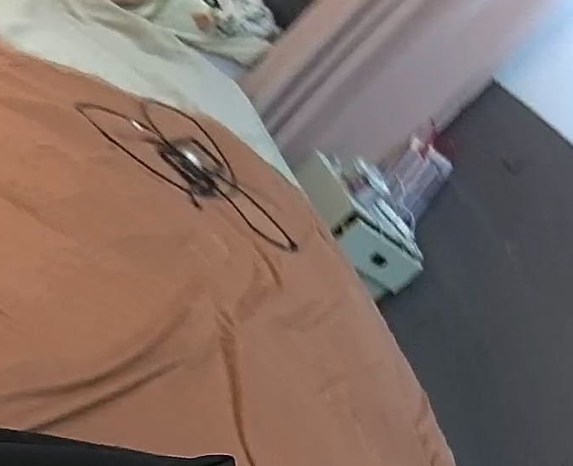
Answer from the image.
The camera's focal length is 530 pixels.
Order the surface at (169,393) and the surface at (381,191) by distance to the camera: which is closest?
Answer:
the surface at (169,393)
Give me the depth of the small pale cabinet @ (368,223). Answer in feet. Round it.
Answer:
around 5 ft
In this picture, how far from the camera is the surface at (92,138) (feet)? Round it.
Answer:
around 2 ft
I need the depth offset of the surface at (452,179) relative to the surface at (470,375), please. Answer in feet. Round it.
Answer:
around 1 ft
